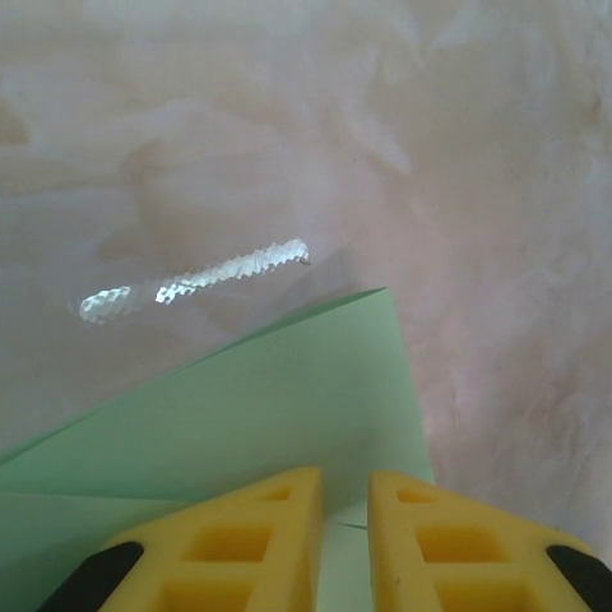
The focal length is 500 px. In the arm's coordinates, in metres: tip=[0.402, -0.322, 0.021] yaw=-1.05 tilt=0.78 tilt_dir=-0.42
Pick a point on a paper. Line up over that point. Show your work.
Paper: at (259, 408)
Where the gripper would land: (330, 486)
Error right in the image: about -0.016 m
Error up in the image: about 0.017 m
Image right, in the arm's axes = (cos(yaw), sin(yaw)) = (cos(-1.05), sin(-1.05)) = (0.498, -0.867)
Image up, in the arm's axes = (-sin(yaw), cos(yaw)) = (0.867, 0.498)
Move = error right * image right + error up * image up = -0.016 * (0.498, -0.867) + 0.017 * (0.867, 0.498) = (0.007, 0.022) m
Target = tip + move = (0.402, -0.322) + (0.007, 0.022) = (0.409, -0.300) m
Distance to move = sqrt(0.007^2 + 0.022^2) = 0.023 m
Already lined up (within 0.02 m)? 0.023 >= 0.02, so no
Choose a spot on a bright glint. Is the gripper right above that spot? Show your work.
Bright glint: at (196, 278)
Where the gripper would land: (330, 486)
Error right in the image: about -0.027 m
Error up in the image: about 0.040 m
Image right, in the arm's axes = (cos(yaw), sin(yaw)) = (cos(-1.05), sin(-1.05)) = (0.498, -0.867)
Image up, in the arm's axes = (-sin(yaw), cos(yaw)) = (0.867, 0.498)
Move = error right * image right + error up * image up = -0.027 * (0.498, -0.867) + 0.040 * (0.867, 0.498) = (0.021, 0.043) m
Target = tip + move = (0.402, -0.322) + (0.021, 0.043) = (0.423, -0.279) m
Distance to move = sqrt(0.021^2 + 0.043^2) = 0.048 m
Lined up (within 0.02 m)? 0.048 >= 0.02, so no
